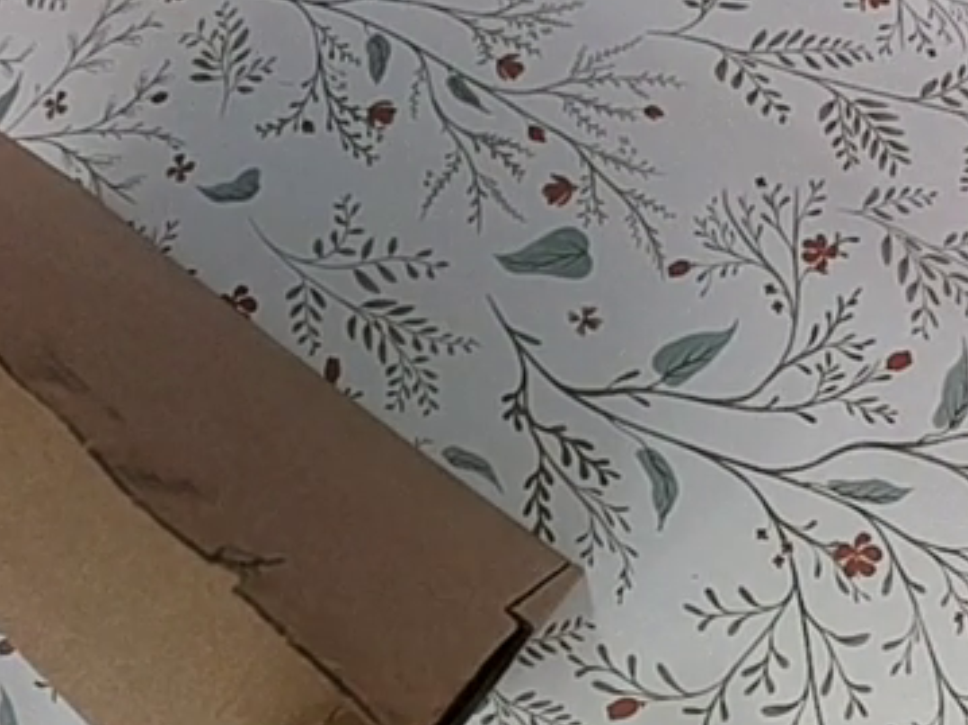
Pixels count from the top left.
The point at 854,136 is 0 mm above the table.
